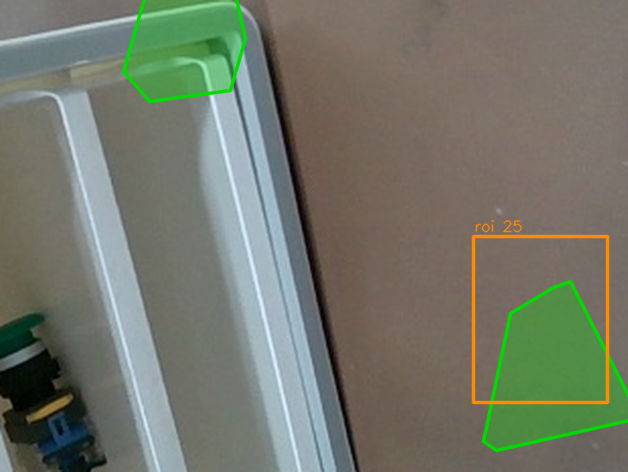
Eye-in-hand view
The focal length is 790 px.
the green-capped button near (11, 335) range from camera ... 341 mm.
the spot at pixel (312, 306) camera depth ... 345 mm.
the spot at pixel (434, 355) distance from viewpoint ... 310 mm.
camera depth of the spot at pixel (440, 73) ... 272 mm.
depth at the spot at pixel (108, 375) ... 314 mm.
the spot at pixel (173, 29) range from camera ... 292 mm.
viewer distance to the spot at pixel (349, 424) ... 360 mm.
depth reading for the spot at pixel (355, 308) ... 335 mm.
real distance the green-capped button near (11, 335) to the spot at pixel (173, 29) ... 157 mm.
